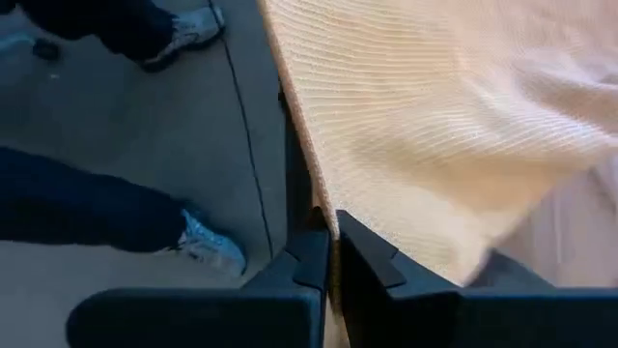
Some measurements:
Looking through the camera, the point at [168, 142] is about 0.69 meters away.
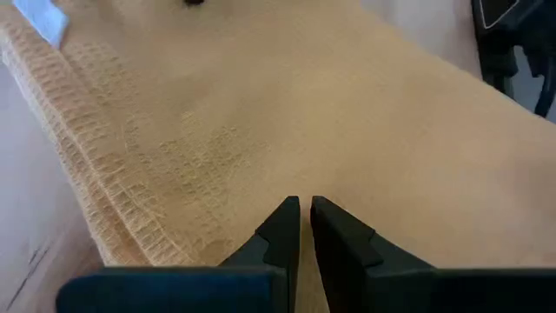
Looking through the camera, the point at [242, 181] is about 0.13 meters away.
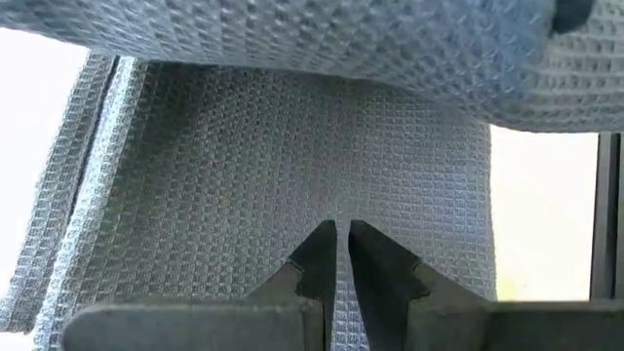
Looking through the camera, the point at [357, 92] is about 0.14 meters away.
